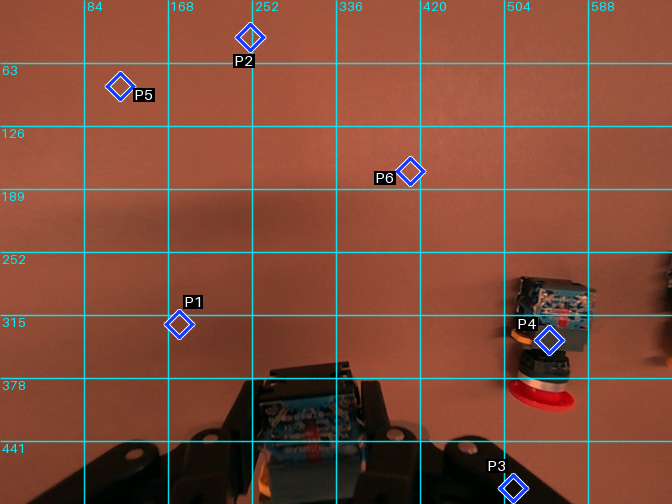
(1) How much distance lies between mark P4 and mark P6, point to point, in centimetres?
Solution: 13.0 cm
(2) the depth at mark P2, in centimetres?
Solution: 23.5 cm
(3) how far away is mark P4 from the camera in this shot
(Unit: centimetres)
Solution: 23.8 cm
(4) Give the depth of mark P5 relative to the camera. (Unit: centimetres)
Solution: 24.3 cm
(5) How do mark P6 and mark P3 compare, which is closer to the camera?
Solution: mark P3
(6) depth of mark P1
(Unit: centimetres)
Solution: 27.3 cm
